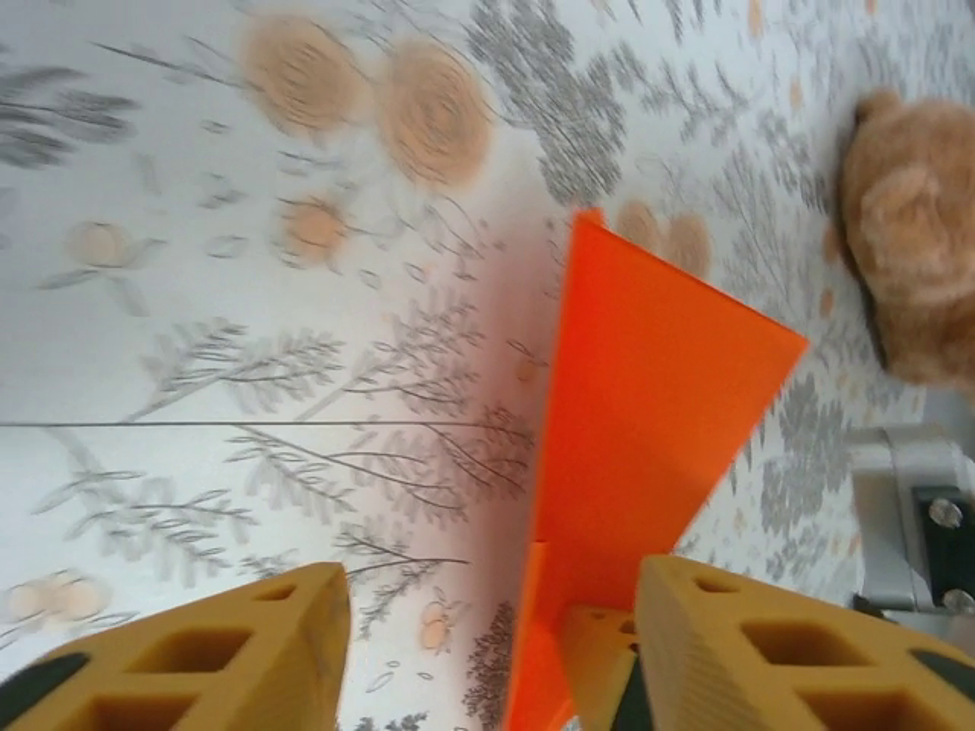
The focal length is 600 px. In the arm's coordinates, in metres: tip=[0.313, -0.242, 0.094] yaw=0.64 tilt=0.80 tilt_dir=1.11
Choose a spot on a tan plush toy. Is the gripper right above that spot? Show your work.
Tan plush toy: pixel (908, 168)
Going straight down, the gripper lands at: (275, 476)
Error right in the picture ≈ 0.338 m
Error up in the picture ≈ 0.110 m
Picture right, in the arm's axes = (cos(yaw), sin(yaw)) = (cos(0.64), sin(0.64)) = (0.802, 0.597)
Picture up, in the arm's axes = (-sin(yaw), cos(yaw)) = (-0.597, 0.802)
Move = error right × picture right + error up × picture up = 0.338 × (0.802, 0.597) + 0.110 × (-0.597, 0.802) = (0.205, 0.290) m
New position = tip + move = (0.313, -0.242) + (0.205, 0.290) = (0.518, 0.048) m
Distance to move = √(0.205² + 0.290²) = 0.355 m
Lined up (within 0.02 m)? 0.355 ≥ 0.02, so no
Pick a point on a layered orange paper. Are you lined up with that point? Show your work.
Layered orange paper: pixel (668, 373)
Going straight down, the gripper lands at: (275, 476)
Error right in the picture ≈ 0.096 m
Error up in the picture ≈ 0.022 m
Picture right, in the arm's axes = (cos(yaw), sin(yaw)) = (cos(0.64), sin(0.64)) = (0.802, 0.597)
Picture up, in the arm's axes = (-sin(yaw), cos(yaw)) = (-0.597, 0.802)
Move = error right × picture right + error up × picture up = 0.096 × (0.802, 0.597) + 0.022 × (-0.597, 0.802) = (0.064, 0.075) m
New position = tip + move = (0.313, -0.242) + (0.064, 0.075) = (0.377, -0.167) m
Distance to move = √(0.064² + 0.075²) = 0.099 m
Lined up (within 0.02 m)? 0.099 ≥ 0.02, so no
